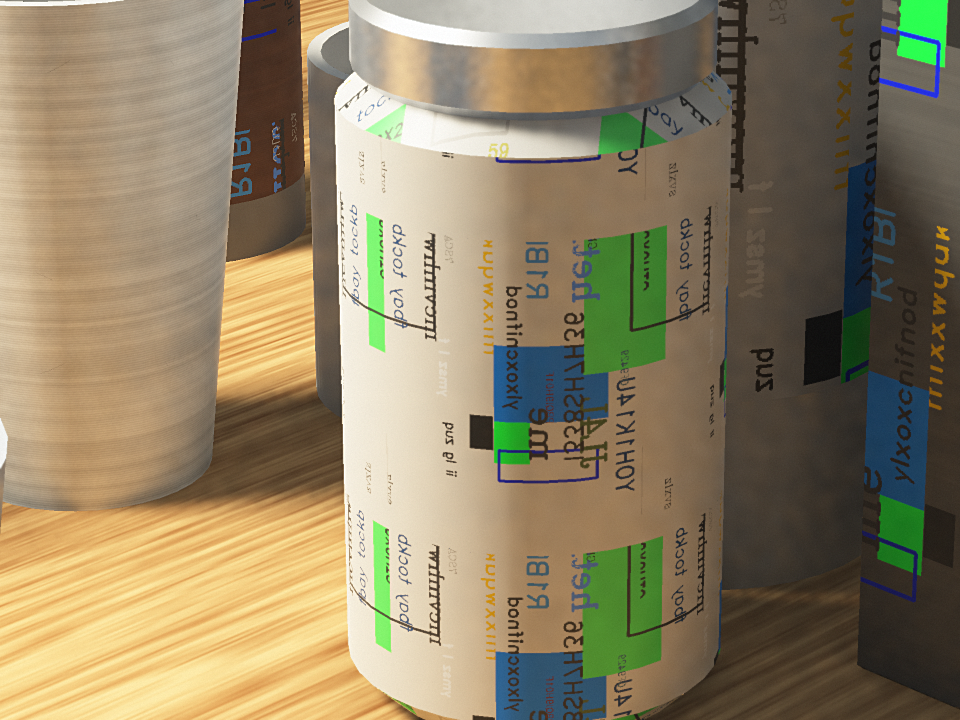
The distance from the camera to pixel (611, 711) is 59.5 centimeters.
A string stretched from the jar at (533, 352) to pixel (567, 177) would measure 3.2 centimeters.
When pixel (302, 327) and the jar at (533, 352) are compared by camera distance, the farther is pixel (302, 327).
